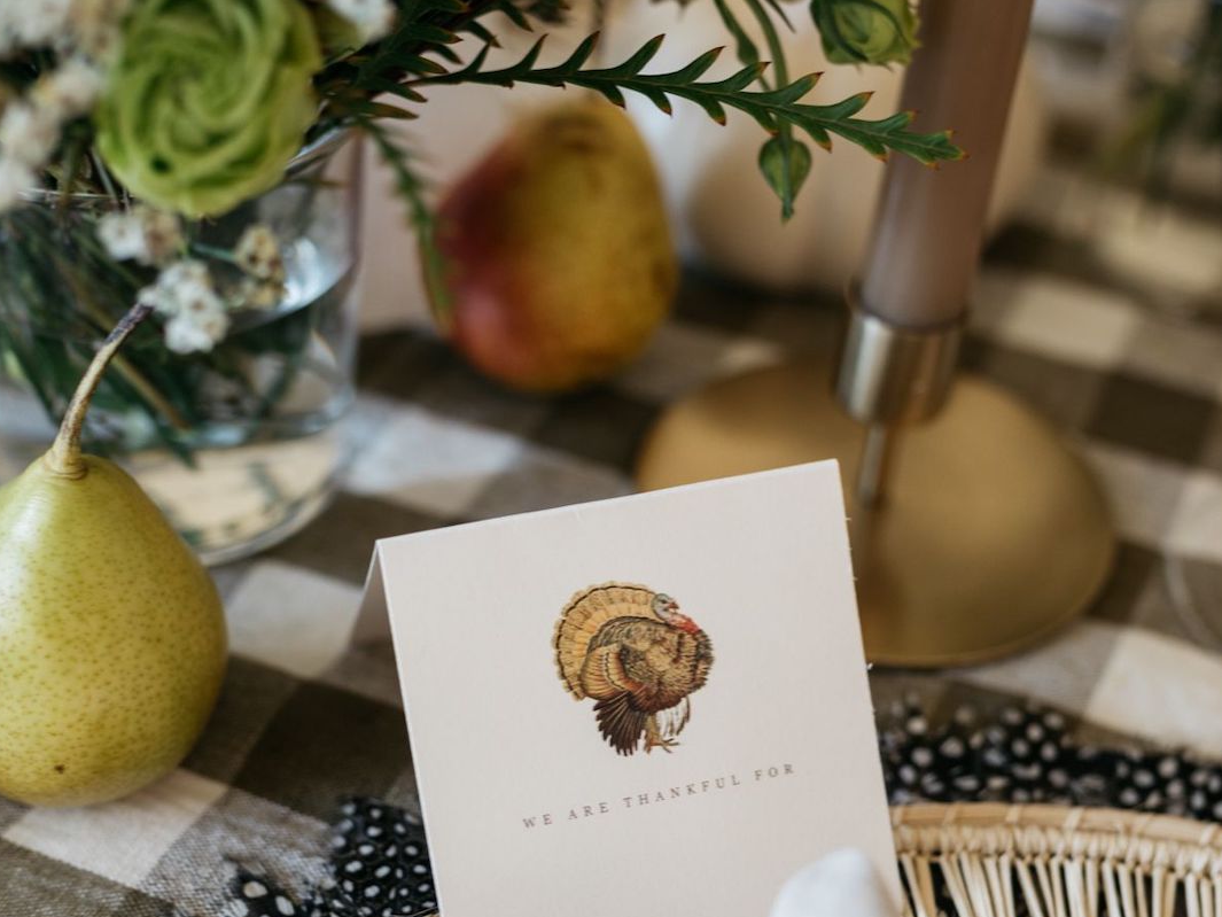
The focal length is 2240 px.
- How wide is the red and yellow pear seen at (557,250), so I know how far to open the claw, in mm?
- roughly 61 mm
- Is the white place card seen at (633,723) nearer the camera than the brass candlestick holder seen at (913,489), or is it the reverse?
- the white place card
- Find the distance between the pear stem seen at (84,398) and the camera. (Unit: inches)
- roughly 16.3 in
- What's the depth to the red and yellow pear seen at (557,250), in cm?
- roughly 56.3 cm
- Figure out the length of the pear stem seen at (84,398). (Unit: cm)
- roughly 3.7 cm
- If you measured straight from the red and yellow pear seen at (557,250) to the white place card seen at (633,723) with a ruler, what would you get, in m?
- roughly 0.178 m
